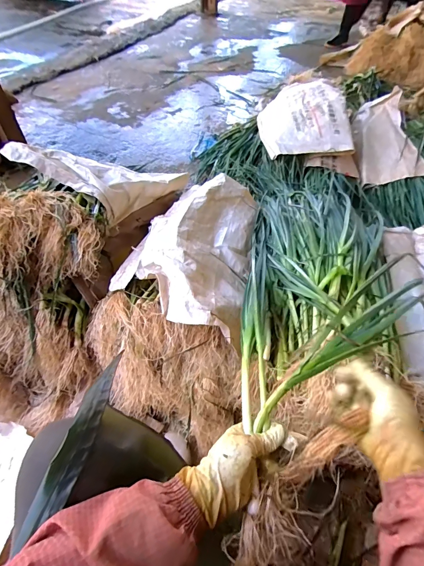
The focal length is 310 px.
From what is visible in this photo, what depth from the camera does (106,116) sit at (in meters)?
1.976

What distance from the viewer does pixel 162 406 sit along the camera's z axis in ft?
2.278

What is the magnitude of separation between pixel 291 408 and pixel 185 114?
1963 millimetres

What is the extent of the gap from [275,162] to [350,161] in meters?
0.298

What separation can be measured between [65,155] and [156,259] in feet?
1.467

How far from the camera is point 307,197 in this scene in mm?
916

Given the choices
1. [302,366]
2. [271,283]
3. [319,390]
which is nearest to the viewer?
[302,366]

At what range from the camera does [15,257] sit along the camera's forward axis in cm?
64.8

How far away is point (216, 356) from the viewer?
623 millimetres

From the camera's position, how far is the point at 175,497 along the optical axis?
324 millimetres

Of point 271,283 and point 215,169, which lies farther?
point 215,169

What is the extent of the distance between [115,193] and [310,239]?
50.5cm

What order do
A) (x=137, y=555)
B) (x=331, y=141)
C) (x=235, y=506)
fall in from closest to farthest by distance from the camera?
(x=137, y=555) → (x=235, y=506) → (x=331, y=141)

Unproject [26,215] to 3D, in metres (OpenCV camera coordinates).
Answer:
(-0.389, -0.142, 0.652)

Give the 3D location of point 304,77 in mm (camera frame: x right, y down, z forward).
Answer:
(439, -973, 1478)

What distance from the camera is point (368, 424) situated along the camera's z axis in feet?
1.175

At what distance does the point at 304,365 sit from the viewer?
0.419 meters

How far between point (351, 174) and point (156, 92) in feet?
5.465

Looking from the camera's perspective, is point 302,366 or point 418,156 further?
point 418,156

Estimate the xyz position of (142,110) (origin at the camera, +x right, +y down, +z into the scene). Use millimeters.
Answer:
(-459, -1145, 2063)

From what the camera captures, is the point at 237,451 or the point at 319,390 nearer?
the point at 237,451

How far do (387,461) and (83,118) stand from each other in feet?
7.456

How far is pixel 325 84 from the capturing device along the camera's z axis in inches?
49.05
